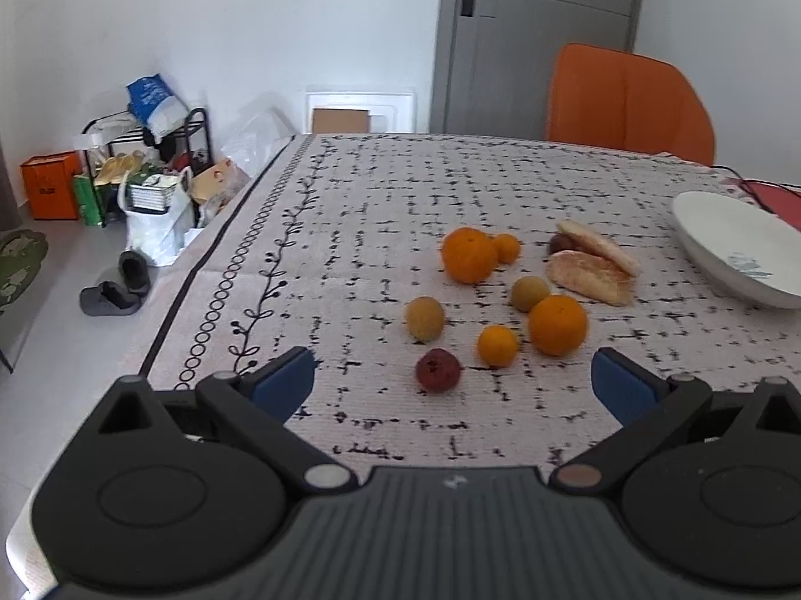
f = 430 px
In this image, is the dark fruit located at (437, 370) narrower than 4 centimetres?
Yes
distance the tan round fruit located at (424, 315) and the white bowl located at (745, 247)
38.3 centimetres
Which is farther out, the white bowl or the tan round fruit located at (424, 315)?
The white bowl
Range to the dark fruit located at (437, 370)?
22.6 centimetres
